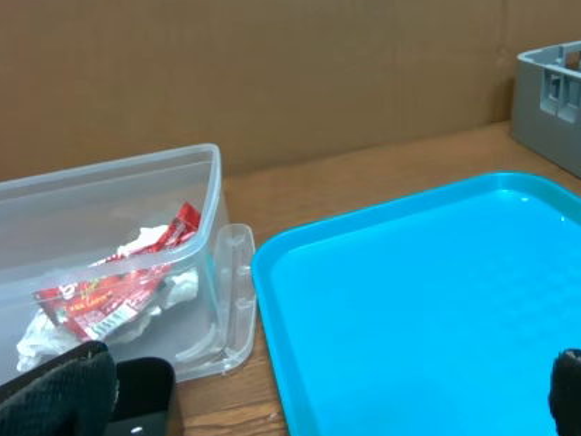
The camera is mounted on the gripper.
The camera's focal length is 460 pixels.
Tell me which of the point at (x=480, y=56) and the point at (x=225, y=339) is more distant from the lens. The point at (x=480, y=56) is more distant.
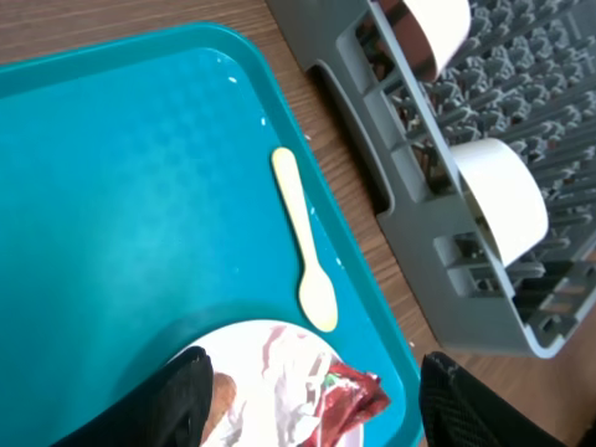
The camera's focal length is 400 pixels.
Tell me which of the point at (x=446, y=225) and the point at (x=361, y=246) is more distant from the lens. The point at (x=361, y=246) is more distant.
